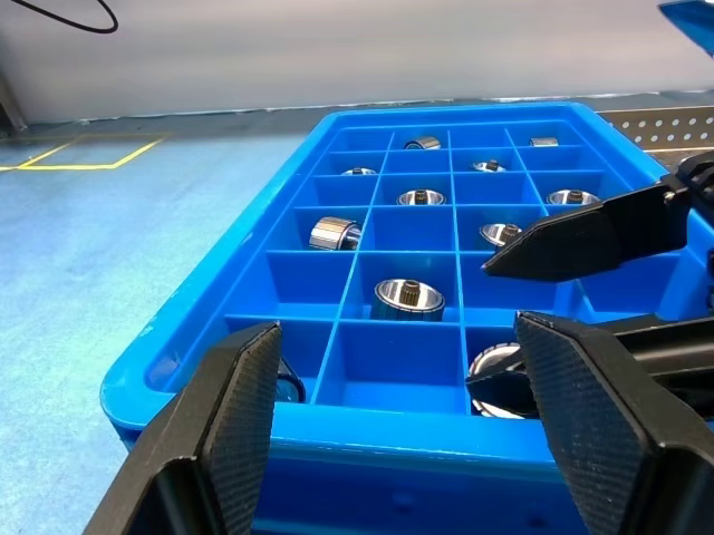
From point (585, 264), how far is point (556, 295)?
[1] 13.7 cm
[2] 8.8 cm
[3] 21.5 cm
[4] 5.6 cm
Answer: 4
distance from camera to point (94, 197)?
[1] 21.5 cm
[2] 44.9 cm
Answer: 2
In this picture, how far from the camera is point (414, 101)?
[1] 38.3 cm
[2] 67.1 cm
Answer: 2
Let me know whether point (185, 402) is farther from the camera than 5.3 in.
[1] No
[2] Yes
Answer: 1
